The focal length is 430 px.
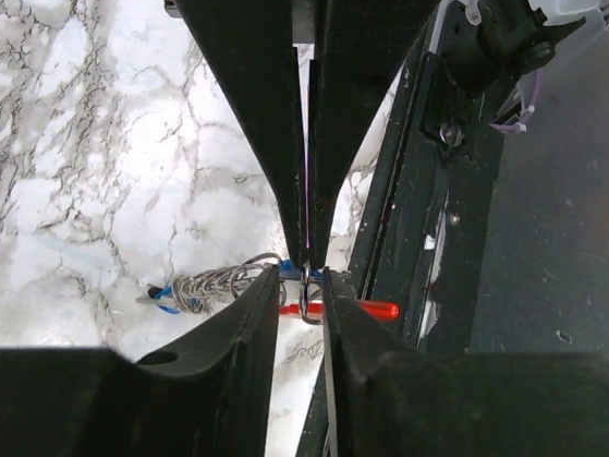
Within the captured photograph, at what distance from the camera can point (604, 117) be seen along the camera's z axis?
60.1 cm

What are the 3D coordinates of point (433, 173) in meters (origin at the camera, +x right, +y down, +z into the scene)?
(0.142, -0.060, 0.465)

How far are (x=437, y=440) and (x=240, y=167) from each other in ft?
1.210

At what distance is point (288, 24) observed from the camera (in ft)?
0.251

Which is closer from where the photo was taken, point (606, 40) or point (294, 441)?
point (294, 441)

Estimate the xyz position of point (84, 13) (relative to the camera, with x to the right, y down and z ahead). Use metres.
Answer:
(-0.186, -0.182, 0.363)

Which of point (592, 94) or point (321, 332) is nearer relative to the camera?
point (321, 332)

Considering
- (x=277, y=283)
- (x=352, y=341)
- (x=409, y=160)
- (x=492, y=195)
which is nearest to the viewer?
(x=352, y=341)

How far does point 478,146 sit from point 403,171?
114 millimetres

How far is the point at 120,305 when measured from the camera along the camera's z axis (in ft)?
1.076

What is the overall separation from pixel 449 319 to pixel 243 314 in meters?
0.376

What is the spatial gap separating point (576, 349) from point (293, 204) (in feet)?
1.671

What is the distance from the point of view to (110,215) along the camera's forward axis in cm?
33.8

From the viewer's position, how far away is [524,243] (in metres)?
0.492

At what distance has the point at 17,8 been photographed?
13.56 inches

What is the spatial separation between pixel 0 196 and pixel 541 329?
1.759ft

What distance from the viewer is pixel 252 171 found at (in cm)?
38.9

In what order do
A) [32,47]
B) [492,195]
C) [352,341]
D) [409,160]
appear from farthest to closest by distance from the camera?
[492,195], [409,160], [32,47], [352,341]

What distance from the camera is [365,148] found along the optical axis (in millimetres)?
440

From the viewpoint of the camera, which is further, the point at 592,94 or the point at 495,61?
the point at 592,94

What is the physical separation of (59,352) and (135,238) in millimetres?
327

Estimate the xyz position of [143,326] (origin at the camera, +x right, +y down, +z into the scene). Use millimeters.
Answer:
(-124, 75, 330)

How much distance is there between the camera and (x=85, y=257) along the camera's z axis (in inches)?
12.82
